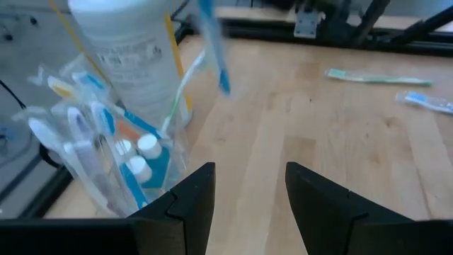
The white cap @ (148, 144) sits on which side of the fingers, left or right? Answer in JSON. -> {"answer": "left"}
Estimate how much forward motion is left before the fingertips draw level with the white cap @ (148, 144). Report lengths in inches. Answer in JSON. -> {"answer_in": 5.6}
